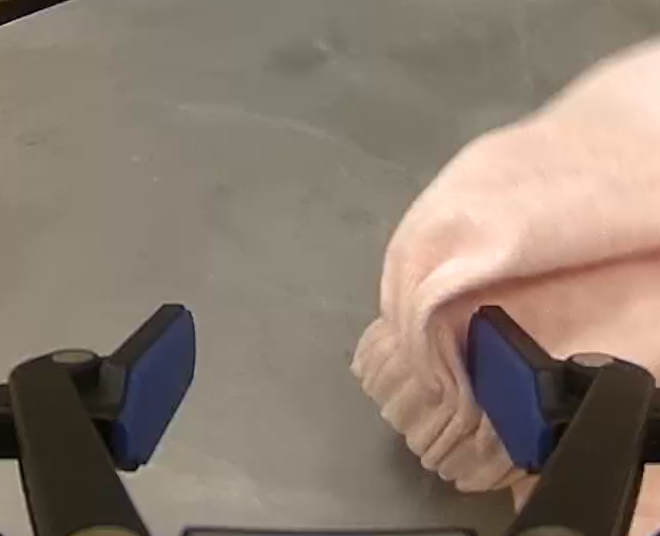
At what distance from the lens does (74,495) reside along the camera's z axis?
73mm

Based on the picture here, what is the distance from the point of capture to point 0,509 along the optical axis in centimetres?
21.5

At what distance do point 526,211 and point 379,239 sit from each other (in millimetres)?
97

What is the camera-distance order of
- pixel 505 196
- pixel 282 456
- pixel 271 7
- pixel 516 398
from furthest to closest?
1. pixel 271 7
2. pixel 282 456
3. pixel 505 196
4. pixel 516 398

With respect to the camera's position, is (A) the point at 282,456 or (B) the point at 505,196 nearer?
(B) the point at 505,196

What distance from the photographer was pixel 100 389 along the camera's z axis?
10.2cm

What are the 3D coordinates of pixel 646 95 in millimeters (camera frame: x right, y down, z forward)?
(91, -48, 200)

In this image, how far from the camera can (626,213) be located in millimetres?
171

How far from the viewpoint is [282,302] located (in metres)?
0.253

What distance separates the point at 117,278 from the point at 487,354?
0.603ft

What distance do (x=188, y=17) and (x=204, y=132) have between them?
112mm

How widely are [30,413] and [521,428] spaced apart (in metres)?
0.068

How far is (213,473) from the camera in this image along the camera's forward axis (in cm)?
21.5

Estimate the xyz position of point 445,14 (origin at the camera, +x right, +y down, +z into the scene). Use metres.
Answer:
(0.056, -0.120, 0.344)

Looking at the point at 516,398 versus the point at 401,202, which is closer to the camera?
the point at 516,398

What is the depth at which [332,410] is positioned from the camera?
22.1 centimetres

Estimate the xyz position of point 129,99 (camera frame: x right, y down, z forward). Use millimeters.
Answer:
(-100, -82, 359)

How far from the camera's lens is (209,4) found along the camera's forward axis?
0.408 meters

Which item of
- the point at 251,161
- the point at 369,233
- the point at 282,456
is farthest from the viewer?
the point at 251,161

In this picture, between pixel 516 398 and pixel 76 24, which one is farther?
pixel 76 24

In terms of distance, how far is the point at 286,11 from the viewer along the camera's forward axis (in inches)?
14.98

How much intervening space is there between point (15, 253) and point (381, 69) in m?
0.179
